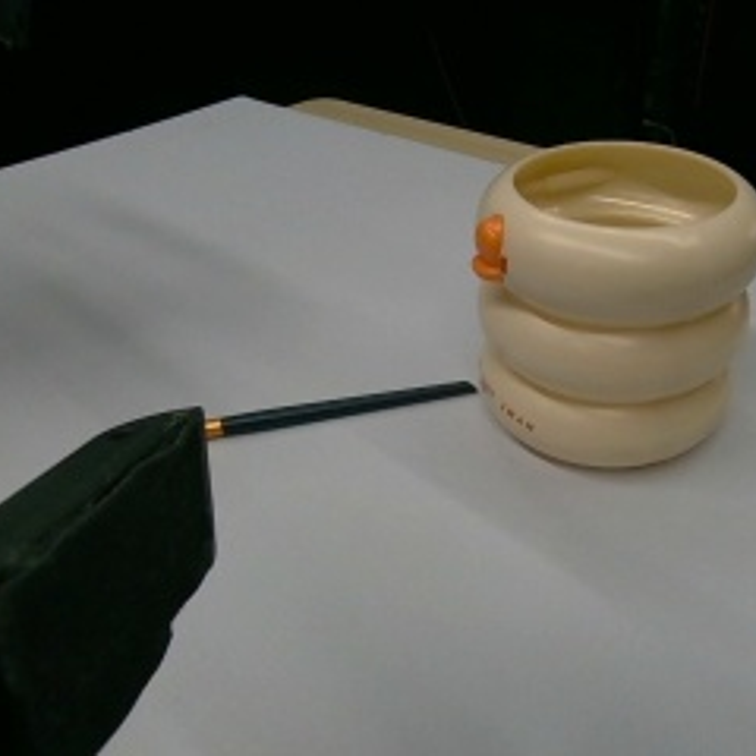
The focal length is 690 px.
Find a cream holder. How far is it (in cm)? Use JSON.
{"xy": [641, 392], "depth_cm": 23.4}
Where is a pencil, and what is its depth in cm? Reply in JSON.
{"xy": [272, 417], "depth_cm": 29.0}
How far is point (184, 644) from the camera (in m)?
0.21
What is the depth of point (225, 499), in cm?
26.1
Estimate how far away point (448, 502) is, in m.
0.25
